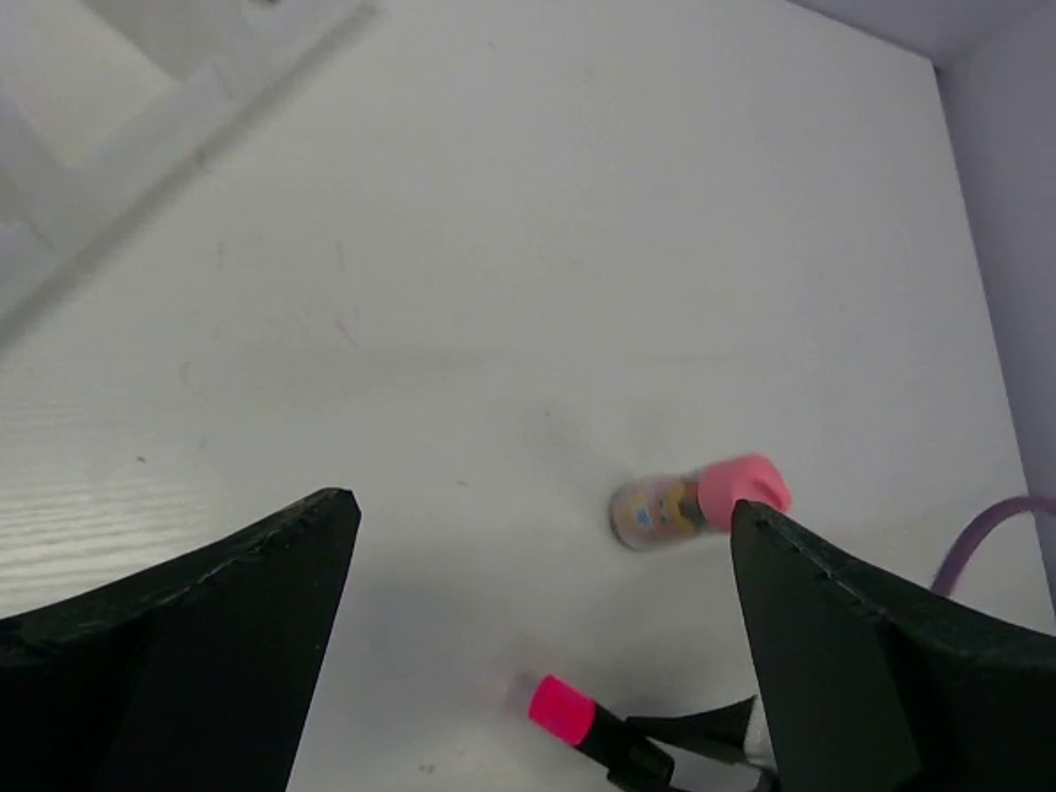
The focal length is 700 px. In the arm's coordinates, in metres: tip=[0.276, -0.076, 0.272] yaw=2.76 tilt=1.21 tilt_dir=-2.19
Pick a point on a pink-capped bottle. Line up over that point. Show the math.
Pink-capped bottle: pixel (660, 509)
Spot straight below the gripper: (294, 570)
Error right in the image ~ 0.204 m
Error up in the image ~ 0.043 m
Image right, in the arm's axes = (cos(yaw), sin(yaw)) = (cos(2.76), sin(2.76)) = (-0.928, 0.372)
Image up, in the arm's axes = (-sin(yaw), cos(yaw)) = (-0.372, -0.928)
Move = error right * image right + error up * image up = 0.204 * (-0.928, 0.372) + 0.043 * (-0.372, -0.928) = (-0.205, 0.036) m
New position = tip + move = (0.276, -0.076) + (-0.205, 0.036) = (0.071, -0.040) m
Distance to move = sqrt((-0.205)**2 + 0.036**2) = 0.208 m
Lined up before moving (within 0.02 m)? 0.208 >= 0.02, so no
